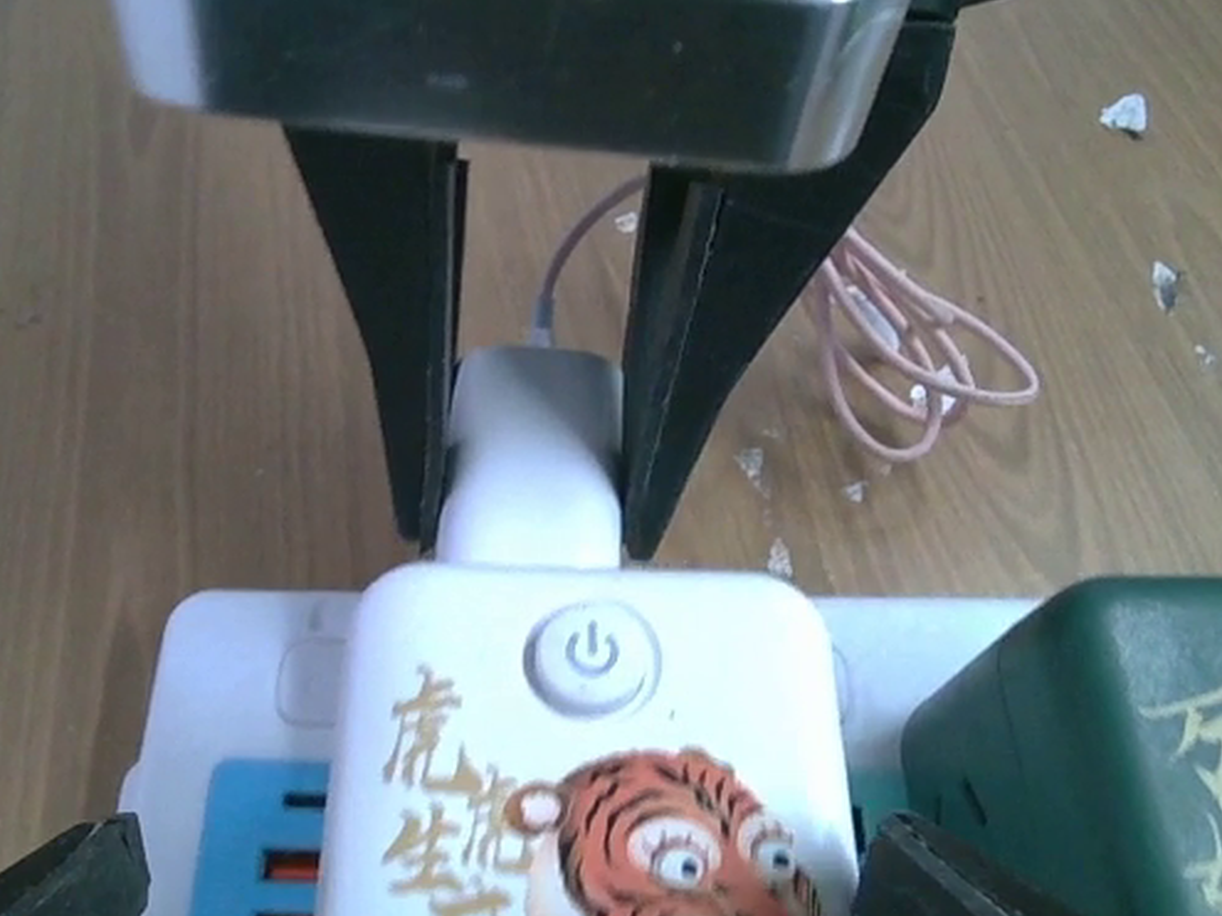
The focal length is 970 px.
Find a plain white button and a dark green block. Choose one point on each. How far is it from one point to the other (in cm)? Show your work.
Plain white button: at (593, 653), depth ≈ 10.6 cm
Dark green block: at (1102, 751), depth ≈ 10.2 cm
Difference in the image plane ≈ 5.5 cm
Depth difference = 10.6 − 10.2 = 0.4 cm
Straight-line distance = √(difference in the image plane² + depth difference²) = √(5.5² + 0.4²) = 5.5 cm
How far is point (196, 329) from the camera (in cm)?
24.8
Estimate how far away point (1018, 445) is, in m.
0.223
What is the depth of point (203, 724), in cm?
16.7
